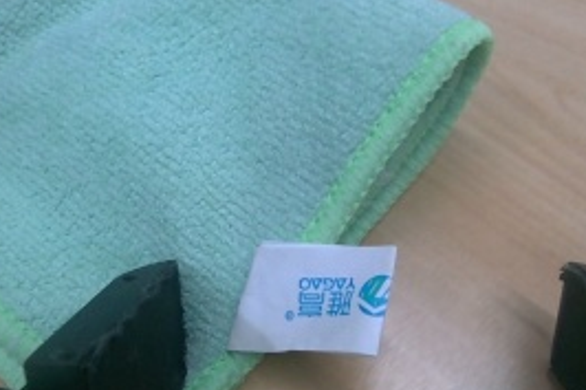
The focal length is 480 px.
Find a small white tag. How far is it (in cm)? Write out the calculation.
Position in the image: (316, 291)
Endpoints: (242, 296), (386, 302)
Apparent span = sqrt((386 - 242)**2 + (302 - 296)**2) = 144 px
Physical span ~ 2.6 cm
Depth = focal length * physical span / apparent span = 480 * 2.6 / 144 = 8.7 cm
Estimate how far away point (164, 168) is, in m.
0.097
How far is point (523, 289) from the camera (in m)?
0.110
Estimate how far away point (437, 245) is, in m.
0.115
